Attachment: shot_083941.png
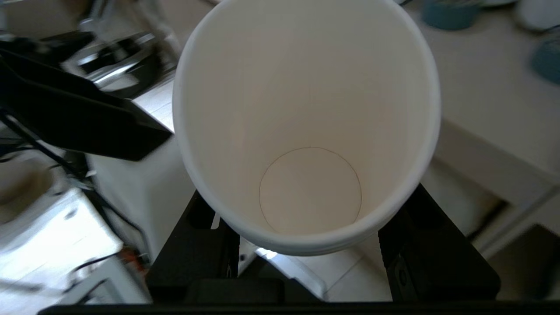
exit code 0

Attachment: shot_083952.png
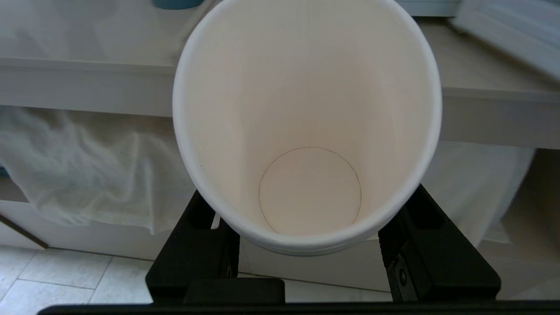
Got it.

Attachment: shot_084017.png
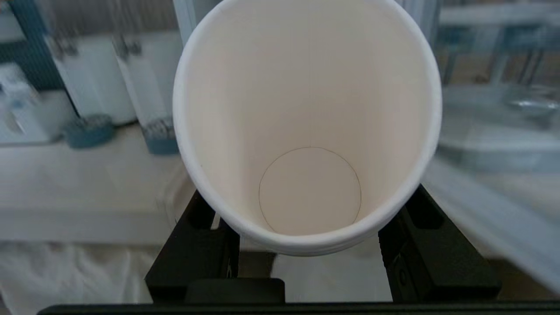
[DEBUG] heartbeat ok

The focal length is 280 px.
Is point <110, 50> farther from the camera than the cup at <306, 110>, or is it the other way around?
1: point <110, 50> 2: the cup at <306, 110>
1
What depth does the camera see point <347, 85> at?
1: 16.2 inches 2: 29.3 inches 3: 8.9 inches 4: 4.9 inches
4
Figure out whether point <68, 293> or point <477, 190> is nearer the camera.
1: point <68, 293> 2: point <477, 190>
2
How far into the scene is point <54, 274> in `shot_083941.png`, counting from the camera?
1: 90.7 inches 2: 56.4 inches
2
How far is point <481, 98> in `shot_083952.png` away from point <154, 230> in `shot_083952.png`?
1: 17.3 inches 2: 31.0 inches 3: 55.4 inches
2
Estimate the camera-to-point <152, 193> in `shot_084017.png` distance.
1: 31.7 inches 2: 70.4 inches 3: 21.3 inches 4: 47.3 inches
3
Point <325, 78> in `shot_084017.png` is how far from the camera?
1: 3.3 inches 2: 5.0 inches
2
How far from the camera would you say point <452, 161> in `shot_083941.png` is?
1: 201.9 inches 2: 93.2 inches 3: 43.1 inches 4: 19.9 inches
4
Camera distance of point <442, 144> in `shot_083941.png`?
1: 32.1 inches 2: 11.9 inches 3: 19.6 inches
3
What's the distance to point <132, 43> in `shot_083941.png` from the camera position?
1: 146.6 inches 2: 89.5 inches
2
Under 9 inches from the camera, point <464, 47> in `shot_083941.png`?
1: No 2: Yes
1
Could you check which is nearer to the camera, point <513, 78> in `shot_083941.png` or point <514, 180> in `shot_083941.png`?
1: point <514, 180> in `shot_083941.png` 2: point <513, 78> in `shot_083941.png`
1
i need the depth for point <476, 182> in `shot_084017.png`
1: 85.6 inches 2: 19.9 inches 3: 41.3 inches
2
